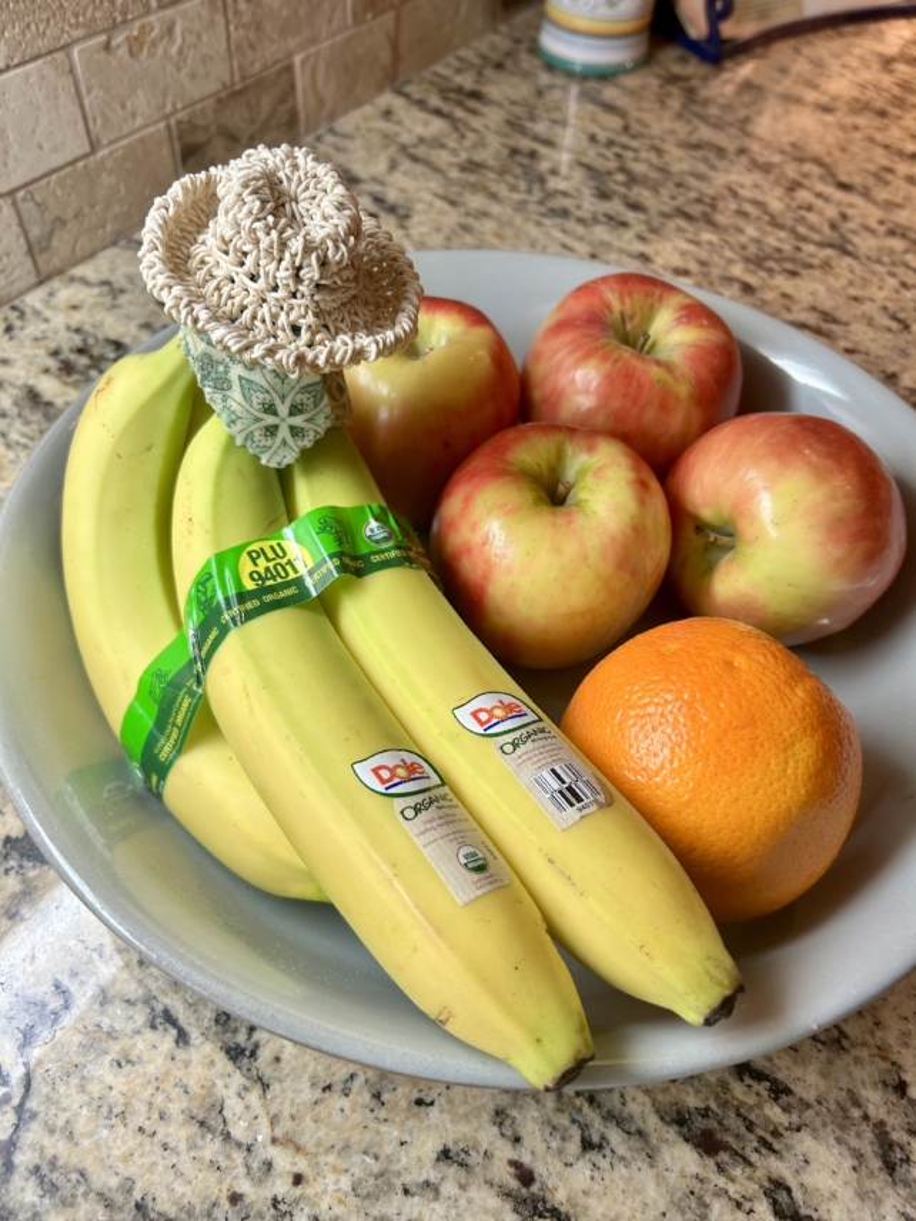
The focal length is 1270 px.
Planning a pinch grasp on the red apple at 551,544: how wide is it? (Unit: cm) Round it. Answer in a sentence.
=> Width-wise, the red apple at 551,544 comes in at 8 centimeters.
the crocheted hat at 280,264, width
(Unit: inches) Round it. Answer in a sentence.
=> A gripper closing on the crocheted hat at 280,264 needs an opening of about 3 inches.
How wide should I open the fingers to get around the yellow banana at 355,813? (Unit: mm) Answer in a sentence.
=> In reality, the yellow banana at 355,813 is 38 millimeters wide.
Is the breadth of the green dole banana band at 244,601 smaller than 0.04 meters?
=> yep
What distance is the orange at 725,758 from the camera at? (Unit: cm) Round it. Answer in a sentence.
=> The orange at 725,758 sits 33 centimeters from the camera.
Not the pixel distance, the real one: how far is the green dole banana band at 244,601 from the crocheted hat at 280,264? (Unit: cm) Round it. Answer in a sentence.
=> Taking depth into account, the green dole banana band at 244,601 and the crocheted hat at 280,264 are 9 centimeters apart.
